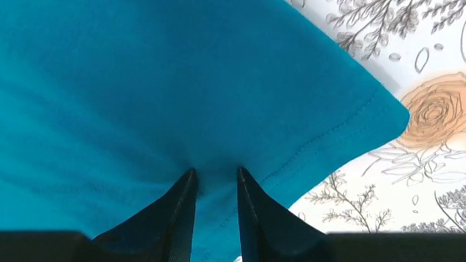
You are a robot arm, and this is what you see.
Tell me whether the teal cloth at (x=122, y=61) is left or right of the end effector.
Left.
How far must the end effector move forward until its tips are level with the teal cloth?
10 mm.
